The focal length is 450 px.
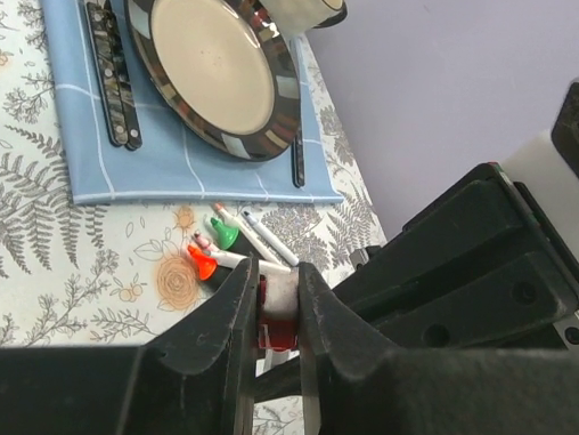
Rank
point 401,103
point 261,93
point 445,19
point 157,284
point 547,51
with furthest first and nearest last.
point 401,103 > point 445,19 > point 547,51 > point 261,93 > point 157,284

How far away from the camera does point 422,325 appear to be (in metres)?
0.159

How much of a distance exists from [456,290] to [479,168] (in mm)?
46

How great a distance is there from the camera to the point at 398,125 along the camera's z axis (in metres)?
0.650

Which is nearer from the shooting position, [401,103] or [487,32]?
[487,32]

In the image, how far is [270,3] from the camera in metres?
0.513

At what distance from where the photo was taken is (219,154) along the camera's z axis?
41.5 cm

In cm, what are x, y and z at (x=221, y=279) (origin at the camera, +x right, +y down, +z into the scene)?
(-5.6, 5.1, 36.8)

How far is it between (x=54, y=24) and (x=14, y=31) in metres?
0.028

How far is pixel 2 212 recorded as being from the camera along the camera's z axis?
0.268m

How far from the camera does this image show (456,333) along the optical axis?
0.154m

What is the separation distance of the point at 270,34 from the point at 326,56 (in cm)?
18.7

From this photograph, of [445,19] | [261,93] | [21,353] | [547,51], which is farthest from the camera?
[445,19]

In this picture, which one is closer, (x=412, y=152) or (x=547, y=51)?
(x=547, y=51)

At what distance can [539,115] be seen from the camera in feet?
1.826

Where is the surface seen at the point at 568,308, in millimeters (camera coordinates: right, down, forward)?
(86, 28, 139)

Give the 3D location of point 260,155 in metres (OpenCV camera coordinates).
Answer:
(-0.028, -0.060, 0.433)

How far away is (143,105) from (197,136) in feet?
0.183

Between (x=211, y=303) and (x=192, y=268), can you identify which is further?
(x=192, y=268)

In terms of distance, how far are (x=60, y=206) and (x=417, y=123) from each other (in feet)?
1.617

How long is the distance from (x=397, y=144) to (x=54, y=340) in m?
0.525

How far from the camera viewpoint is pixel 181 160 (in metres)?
0.381

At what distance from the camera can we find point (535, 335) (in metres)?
0.159
